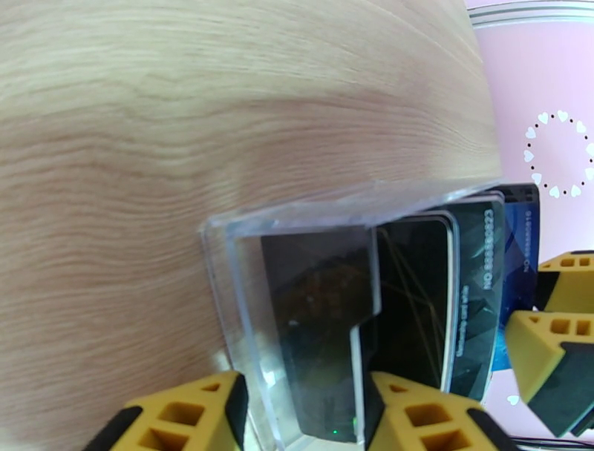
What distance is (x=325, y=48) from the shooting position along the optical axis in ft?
0.40

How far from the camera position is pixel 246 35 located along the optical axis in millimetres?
93

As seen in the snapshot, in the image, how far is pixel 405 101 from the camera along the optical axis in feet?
0.57

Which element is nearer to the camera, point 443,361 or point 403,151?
point 443,361

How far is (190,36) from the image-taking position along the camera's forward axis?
0.257 ft

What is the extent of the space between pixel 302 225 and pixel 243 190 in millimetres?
25

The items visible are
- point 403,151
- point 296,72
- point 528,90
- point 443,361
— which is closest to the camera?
point 443,361

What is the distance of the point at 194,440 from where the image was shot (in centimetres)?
5.3

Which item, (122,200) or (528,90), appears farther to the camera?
(528,90)

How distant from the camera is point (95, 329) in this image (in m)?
0.07

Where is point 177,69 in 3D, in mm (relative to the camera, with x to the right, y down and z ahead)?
(-36, -48, 77)

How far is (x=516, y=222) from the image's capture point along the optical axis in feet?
0.35

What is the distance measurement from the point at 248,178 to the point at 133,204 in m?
0.04

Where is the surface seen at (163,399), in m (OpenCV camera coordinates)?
(-0.036, 0.044, 0.067)

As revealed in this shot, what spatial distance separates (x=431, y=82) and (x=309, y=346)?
0.21 meters

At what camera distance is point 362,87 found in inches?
5.55

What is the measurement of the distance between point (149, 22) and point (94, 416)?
11.7 centimetres

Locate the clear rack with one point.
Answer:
[245,297]
